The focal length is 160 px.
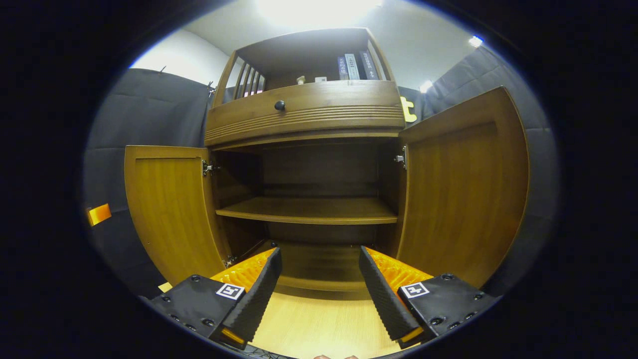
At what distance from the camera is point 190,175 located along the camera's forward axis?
0.332m

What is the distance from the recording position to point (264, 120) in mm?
347

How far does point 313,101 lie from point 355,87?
0.110m

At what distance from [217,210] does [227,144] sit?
23.5cm

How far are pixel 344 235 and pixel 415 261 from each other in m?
0.545

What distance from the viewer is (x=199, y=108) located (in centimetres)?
82.3

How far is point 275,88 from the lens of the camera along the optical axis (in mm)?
686

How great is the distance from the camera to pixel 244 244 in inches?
22.64

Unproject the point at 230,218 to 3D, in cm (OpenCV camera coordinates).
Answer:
(-32.5, 14.5, 50.5)

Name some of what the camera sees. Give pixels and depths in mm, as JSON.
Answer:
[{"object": "shoe cabinet", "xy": [308, 115], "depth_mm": 327}]

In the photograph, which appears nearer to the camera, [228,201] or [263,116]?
[263,116]

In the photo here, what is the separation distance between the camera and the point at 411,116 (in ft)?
3.281

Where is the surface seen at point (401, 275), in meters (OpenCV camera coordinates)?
(0.057, 0.073, 0.084)

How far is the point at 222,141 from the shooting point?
0.370 meters

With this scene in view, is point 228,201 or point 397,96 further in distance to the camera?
point 228,201

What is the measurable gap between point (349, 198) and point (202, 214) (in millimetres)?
508

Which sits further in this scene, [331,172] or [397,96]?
[331,172]

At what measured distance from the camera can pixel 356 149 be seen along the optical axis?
679 mm
